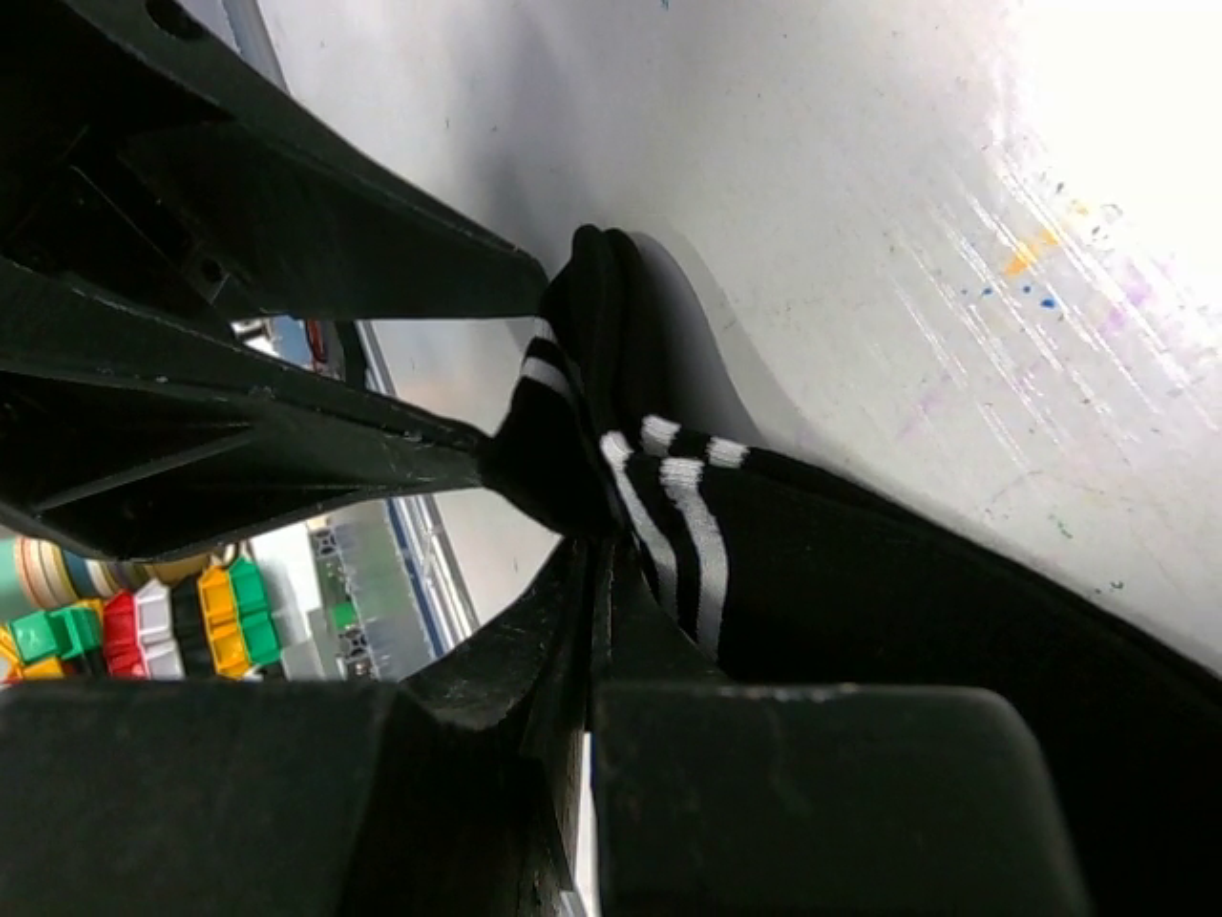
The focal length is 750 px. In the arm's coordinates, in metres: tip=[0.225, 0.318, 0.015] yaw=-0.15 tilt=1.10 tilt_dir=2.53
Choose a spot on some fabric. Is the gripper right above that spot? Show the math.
Fabric: pixel (791, 572)
Spot straight below the gripper: (627, 539)
Gap right in the picture ≈ 0.052 m
Gap up in the picture ≈ 0.026 m (as if seen from straight overhead; perspective puts the point's pixel below the landing spot)
Picture right, in the arm's axes = (cos(yaw), sin(yaw)) = (cos(-0.15), sin(-0.15)) = (0.989, -0.149)
Picture up, in the arm's axes = (-sin(yaw), cos(yaw)) = (0.149, 0.989)
Move = gap right · picture right + gap up · picture up = 0.052 · (0.989, -0.149) + 0.026 · (0.149, 0.989) = (0.055, 0.018) m
New position = tip + move = (0.225, 0.318) + (0.055, 0.018) = (0.280, 0.336) m
Length of the move = √(0.055² + 0.018²) = 0.058 m
Lined up (within 0.02 m)? 0.058 ≥ 0.02, so no
